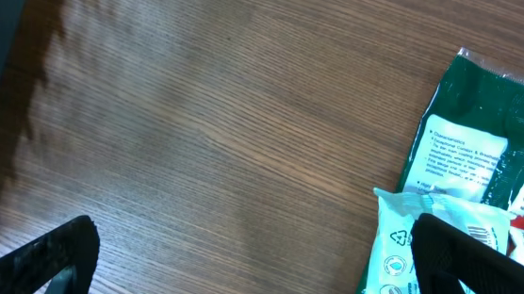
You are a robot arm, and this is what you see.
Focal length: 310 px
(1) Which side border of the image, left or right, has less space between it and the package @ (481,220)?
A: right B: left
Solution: A
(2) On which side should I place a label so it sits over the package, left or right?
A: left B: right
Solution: B
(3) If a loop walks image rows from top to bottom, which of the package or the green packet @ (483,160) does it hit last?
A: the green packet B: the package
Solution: B
